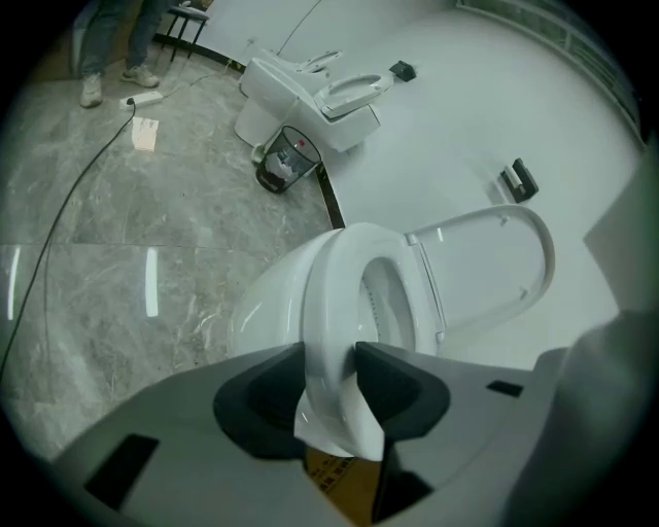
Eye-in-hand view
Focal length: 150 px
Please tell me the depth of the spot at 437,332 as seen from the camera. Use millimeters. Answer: 436 millimeters
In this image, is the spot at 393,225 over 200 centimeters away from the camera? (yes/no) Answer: no
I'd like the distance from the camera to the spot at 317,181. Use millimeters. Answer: 1172 millimeters
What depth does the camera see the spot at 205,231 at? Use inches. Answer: 17.5 inches
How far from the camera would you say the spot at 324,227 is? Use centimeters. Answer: 101.3 centimeters
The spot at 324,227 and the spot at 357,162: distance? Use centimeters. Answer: 53.3 centimeters
